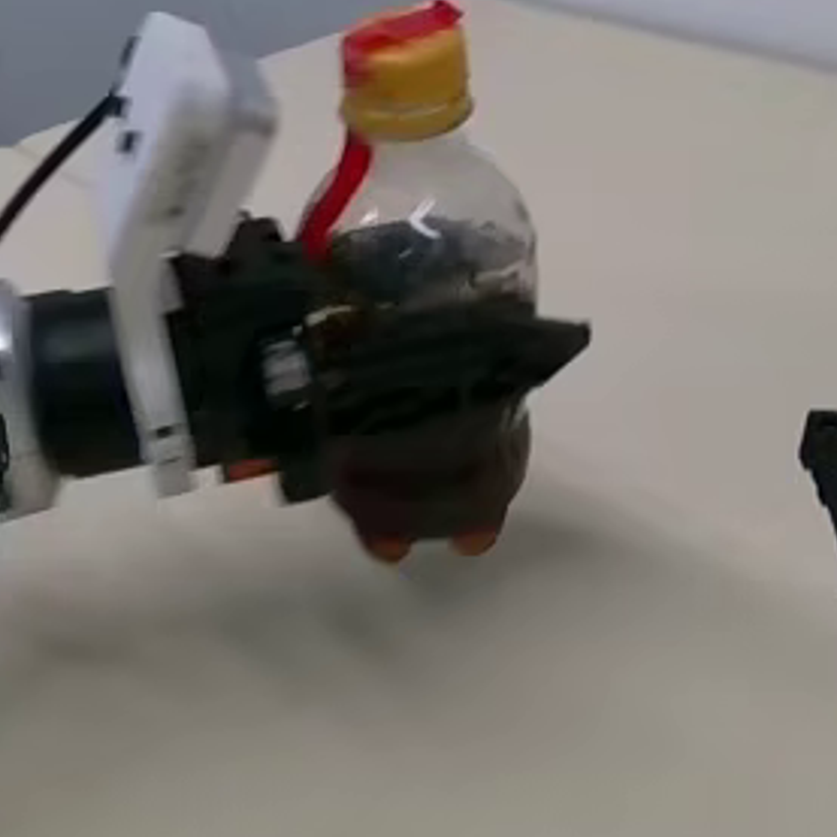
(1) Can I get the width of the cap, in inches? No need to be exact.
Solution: around 1 in
